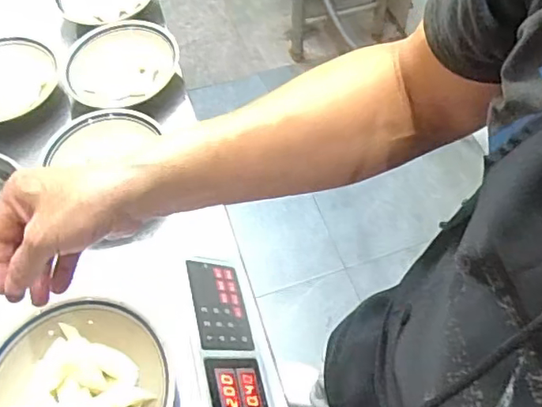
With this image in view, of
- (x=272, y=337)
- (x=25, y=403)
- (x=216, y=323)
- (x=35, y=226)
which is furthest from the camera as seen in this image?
(x=272, y=337)

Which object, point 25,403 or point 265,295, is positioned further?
point 265,295

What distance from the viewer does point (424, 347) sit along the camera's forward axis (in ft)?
1.29

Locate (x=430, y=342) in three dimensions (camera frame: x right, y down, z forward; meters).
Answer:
(0.109, 0.094, 0.382)

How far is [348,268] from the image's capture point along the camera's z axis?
1.64 metres

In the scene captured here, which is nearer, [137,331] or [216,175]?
[216,175]

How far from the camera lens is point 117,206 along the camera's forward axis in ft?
1.32

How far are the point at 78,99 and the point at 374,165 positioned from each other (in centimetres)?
61.0

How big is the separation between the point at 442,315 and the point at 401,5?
1894 millimetres

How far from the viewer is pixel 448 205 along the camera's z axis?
5.356 ft

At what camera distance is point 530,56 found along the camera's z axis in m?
0.26

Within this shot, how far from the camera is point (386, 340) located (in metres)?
0.51

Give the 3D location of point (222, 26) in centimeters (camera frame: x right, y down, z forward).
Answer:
(-18.1, -65.8, 204.2)

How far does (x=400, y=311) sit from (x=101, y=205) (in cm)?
27.3

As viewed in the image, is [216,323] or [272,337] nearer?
[216,323]

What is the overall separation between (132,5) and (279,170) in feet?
2.31

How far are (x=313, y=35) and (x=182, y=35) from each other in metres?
0.53

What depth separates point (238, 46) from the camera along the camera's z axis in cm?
199.9

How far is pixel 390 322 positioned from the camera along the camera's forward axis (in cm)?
51.3

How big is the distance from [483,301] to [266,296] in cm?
127.3

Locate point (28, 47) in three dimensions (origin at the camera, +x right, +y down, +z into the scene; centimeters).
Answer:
(-41.5, -26.7, 94.5)

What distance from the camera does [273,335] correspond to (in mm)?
1475

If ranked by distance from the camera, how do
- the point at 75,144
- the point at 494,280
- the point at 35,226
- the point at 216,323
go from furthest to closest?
the point at 75,144, the point at 216,323, the point at 35,226, the point at 494,280
